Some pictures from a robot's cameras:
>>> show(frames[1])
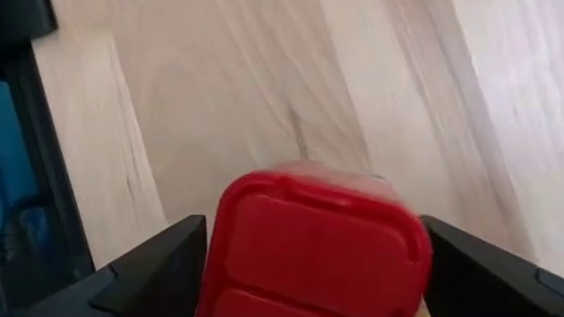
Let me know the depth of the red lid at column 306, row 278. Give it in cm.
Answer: 8.8 cm
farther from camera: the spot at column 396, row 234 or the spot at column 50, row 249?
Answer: The spot at column 50, row 249
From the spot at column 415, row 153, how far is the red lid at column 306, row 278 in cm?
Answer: 9.0 cm
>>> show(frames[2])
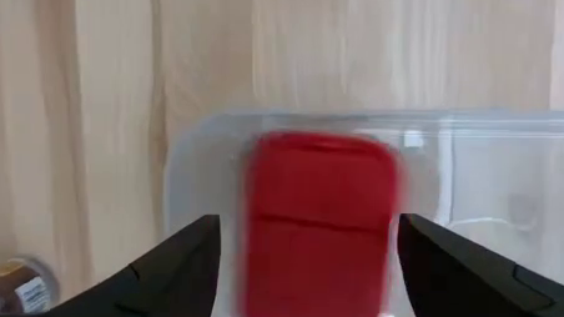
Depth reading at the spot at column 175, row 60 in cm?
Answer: 20.6 cm
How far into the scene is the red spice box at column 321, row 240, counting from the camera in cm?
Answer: 12.1 cm
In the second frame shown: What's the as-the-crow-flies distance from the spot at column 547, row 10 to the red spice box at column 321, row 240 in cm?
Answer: 15.8 cm
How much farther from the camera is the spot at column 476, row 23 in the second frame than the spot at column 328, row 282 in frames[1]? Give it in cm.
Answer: 10.3 cm
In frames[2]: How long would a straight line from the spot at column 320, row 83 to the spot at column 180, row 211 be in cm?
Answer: 9.9 cm
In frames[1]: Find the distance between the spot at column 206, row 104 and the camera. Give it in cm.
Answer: 17.7 cm
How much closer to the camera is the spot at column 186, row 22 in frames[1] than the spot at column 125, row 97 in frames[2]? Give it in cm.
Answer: 3.3 cm
